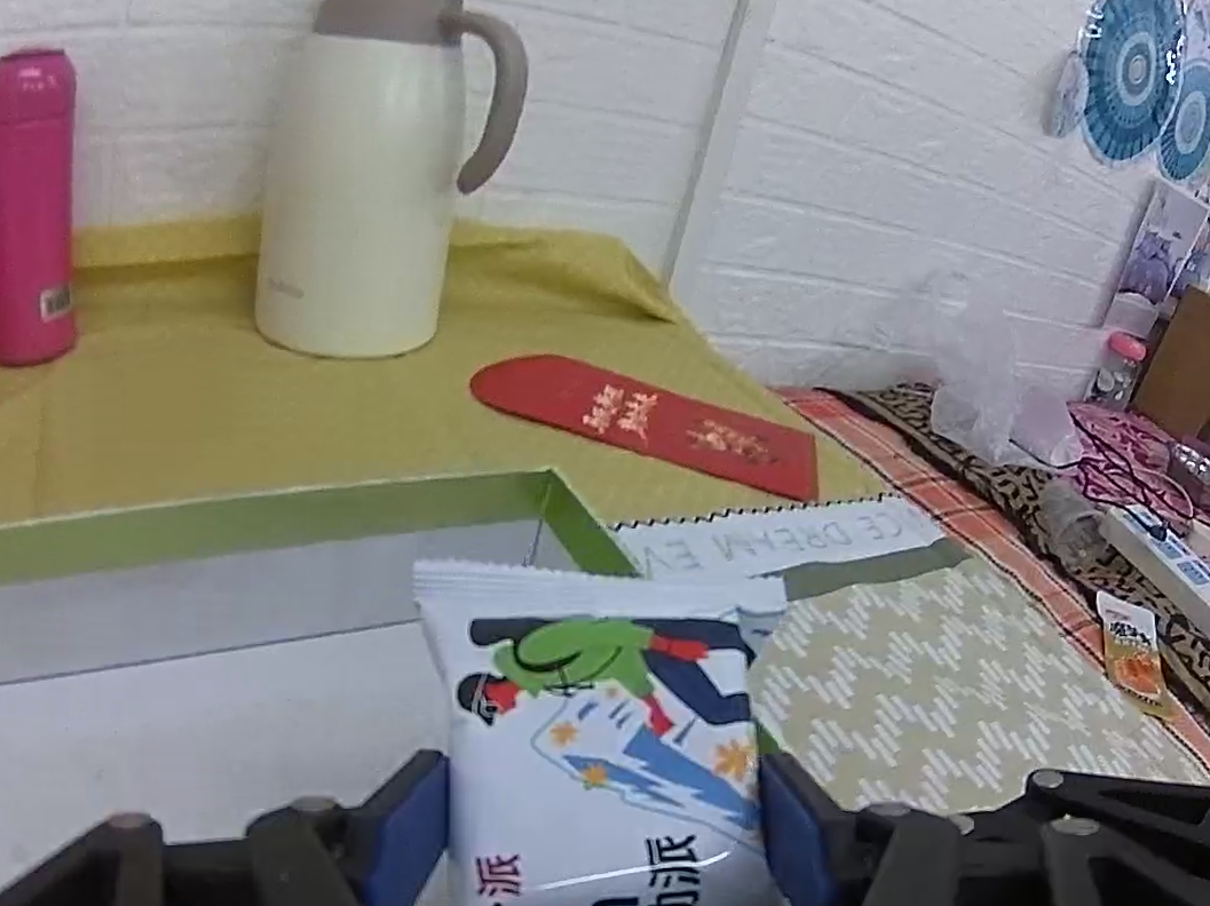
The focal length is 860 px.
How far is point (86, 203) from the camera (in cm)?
47.0
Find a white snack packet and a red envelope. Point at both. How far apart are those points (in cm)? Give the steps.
White snack packet: pixel (600, 718), depth ≈ 14.3 cm
Red envelope: pixel (657, 421), depth ≈ 54.5 cm
Offset across the image ≈ 12.0 cm
Depth offset = 54.5 - 14.3 = 40.2 cm
Total distance = √(offset across the image² + depth offset²) = √(12.0² + 40.2²) = 42.0 cm
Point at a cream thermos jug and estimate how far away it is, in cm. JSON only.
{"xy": [360, 181], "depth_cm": 46.8}
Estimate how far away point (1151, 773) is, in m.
0.36
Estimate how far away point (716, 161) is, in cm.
70.7
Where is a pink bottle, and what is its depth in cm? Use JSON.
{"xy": [28, 215], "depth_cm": 38.6}
